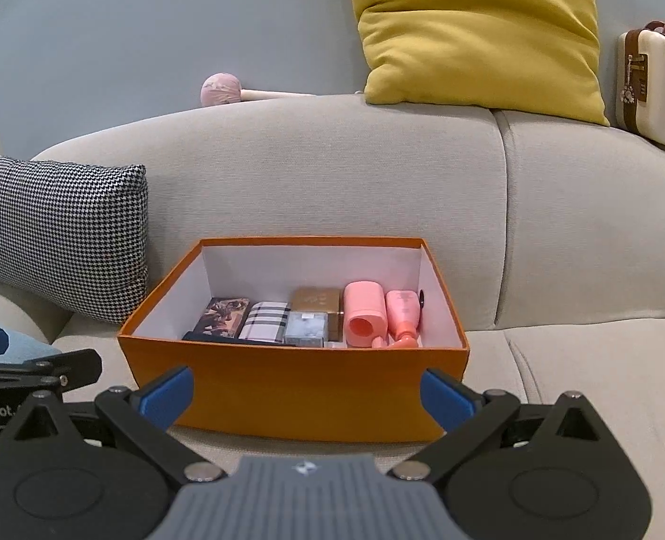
(1) depth of the spot at pixel <547, 49>
A: 0.65 m
B: 0.31 m
C: 0.15 m
Solution: B
(2) How far away from the viewer does the spot at pixel <140, 422> sit?
A: 0.04 m
B: 0.02 m
C: 0.01 m
D: 0.06 m
Solution: D
(3) With the spot at pixel <141, 235> as zero, what's the depth of the spot at pixel <158, 76>?
A: 0.11 m
B: 0.23 m
Solution: A
(4) Ranking the spot at pixel <545, 192> and the spot at pixel <143, 135> by distance from the camera, which comes out farther?
A: the spot at pixel <143, 135>
B: the spot at pixel <545, 192>
Solution: A
(5) Kindly provide the distance between the spot at pixel <547, 49> and the spot at pixel <252, 230>.
A: 0.94 m
B: 0.48 m
Solution: B
